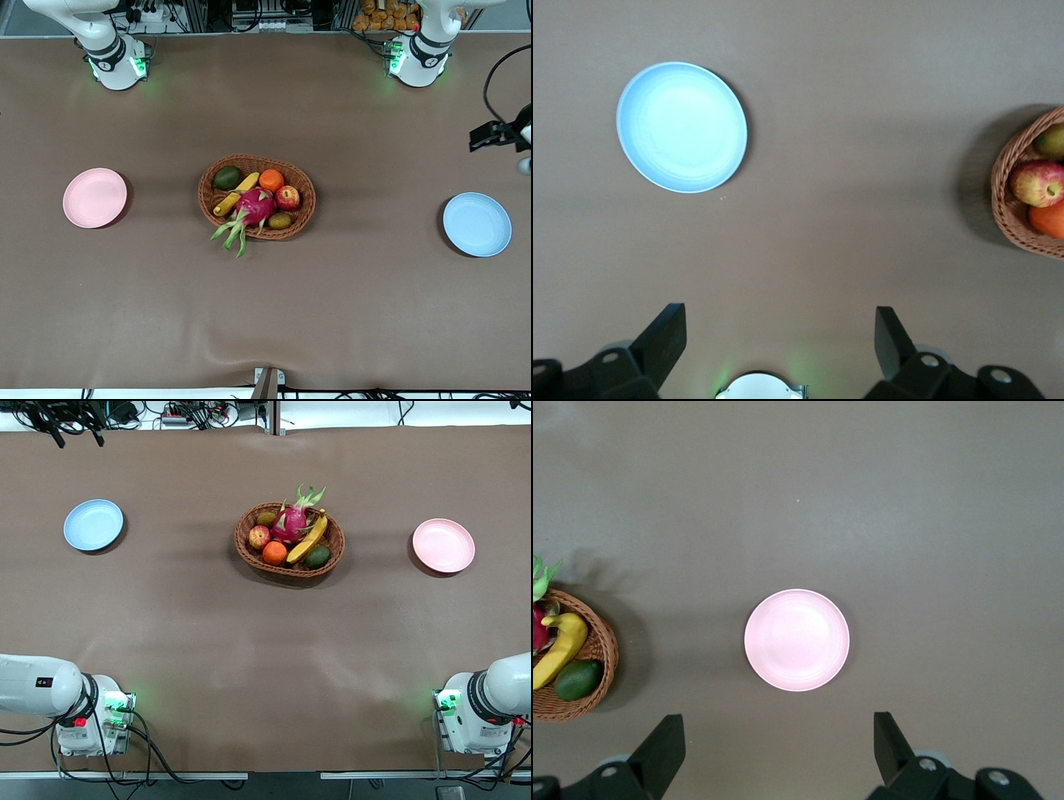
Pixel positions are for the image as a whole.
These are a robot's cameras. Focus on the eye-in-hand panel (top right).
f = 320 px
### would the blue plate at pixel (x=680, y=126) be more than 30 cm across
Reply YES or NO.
NO

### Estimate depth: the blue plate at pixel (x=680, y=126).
51 cm

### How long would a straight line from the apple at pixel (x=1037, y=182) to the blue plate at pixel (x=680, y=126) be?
55 cm

